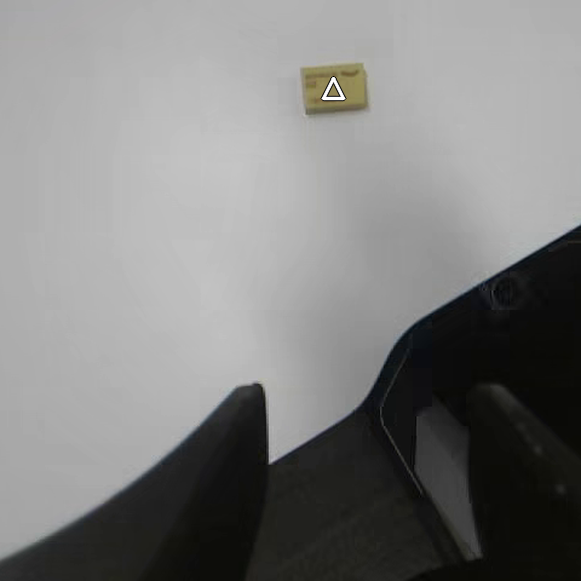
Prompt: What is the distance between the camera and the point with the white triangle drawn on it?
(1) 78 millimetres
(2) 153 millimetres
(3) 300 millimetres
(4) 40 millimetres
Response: 3

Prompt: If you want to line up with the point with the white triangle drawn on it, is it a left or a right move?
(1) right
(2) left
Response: 2

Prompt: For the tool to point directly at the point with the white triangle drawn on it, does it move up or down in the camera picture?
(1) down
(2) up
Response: 2

